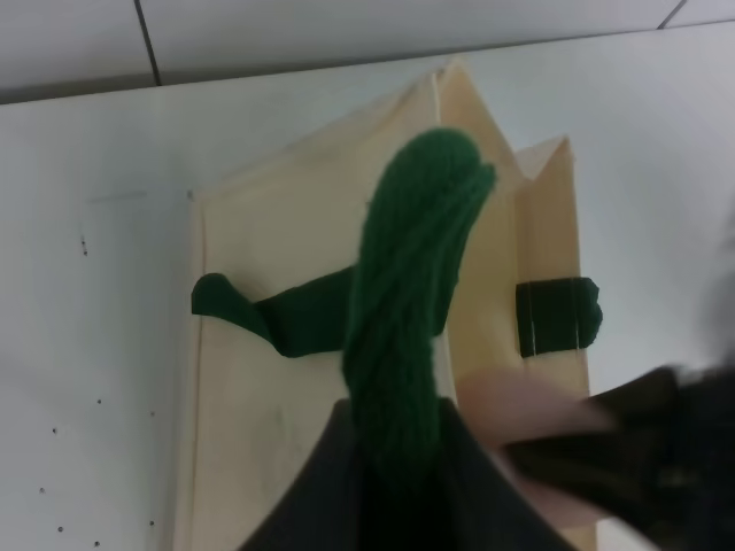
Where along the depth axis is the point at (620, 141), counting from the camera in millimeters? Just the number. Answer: 554
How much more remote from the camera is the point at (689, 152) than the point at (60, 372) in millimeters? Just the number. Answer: 130
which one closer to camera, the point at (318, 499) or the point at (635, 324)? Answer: point at (318, 499)
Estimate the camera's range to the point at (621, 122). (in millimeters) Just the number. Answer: 559
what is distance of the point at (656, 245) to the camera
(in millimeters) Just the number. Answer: 537
